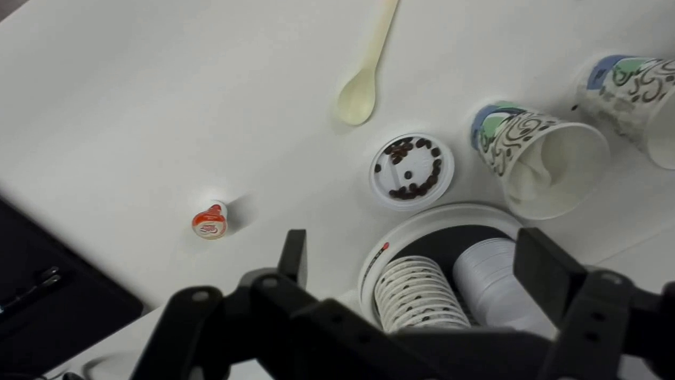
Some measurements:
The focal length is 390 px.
Distance from the pale spoon near (358, 98) to the little red-topped creamer pod near (209, 225)? Roughly is fine.
about 193 mm

From where this photo was taken, how far away is pixel (388, 362)? Roughly is fine.
about 75 mm

What is the distance between the camera and the round tray near (464, 215)? Roughly is fine.
about 435 mm

Judging by depth only, is pixel (615, 193) nearer to the viewer than the white counter near (251, 131)? Yes or no?
no

Range to the pale spoon near (358, 98)? Roughly is fine.
about 370 mm

